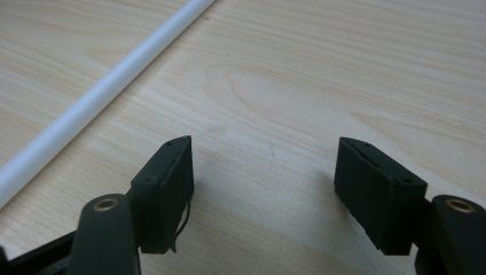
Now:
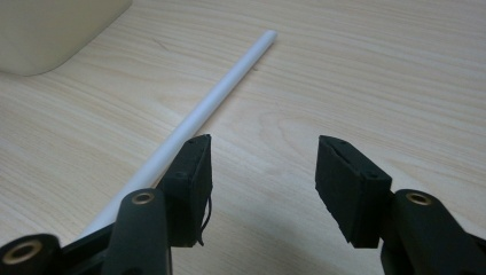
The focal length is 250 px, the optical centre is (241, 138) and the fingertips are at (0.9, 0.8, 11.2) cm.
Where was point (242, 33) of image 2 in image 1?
out of view
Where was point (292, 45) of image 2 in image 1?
out of view
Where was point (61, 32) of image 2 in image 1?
out of view
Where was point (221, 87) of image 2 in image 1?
[157, 37]
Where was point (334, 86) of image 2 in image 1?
[296, 35]
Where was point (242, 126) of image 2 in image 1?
[184, 80]
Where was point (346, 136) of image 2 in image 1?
[306, 88]
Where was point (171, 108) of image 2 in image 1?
[103, 62]
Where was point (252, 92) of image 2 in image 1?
[200, 42]
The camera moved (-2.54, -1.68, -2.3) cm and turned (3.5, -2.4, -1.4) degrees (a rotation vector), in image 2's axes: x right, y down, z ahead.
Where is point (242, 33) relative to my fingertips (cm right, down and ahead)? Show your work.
In image 1: out of view, so can't triangulate
Estimated depth ≈ 22.2 cm
Right of the camera = (x - centre x) × depth / focal length = (242 - 241) × 22.2 / 250 = 0.1 cm
Down from the camera = (y - centre y) × depth / focal length = (33 - 138) × 22.2 / 250 = -9.3 cm
Offset = (right, down, depth) - fingertips = (0.1, -9.3, 22.2) - (0.9, 0.8, 11.2) = (-0.8, -10.1, 11.0) cm
Would closing now pinch that exact spot? no
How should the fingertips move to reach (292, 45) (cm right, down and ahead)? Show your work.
In image 1: out of view, so can't triangulate
Estimated depth ≈ 21.1 cm
Right of the camera = (x - centre x) × depth / focal length = (292 - 241) × 21.1 / 250 = 4.3 cm
Down from the camera = (y - centre y) × depth / focal length = (45 - 138) × 21.1 / 250 = -7.8 cm
Offset = (right, down, depth) - fingertips = (4.3, -7.8, 21.1) - (0.9, 0.8, 11.2) = (3.4, -8.6, 9.9) cm
Would closing now pinch that exact spot? no
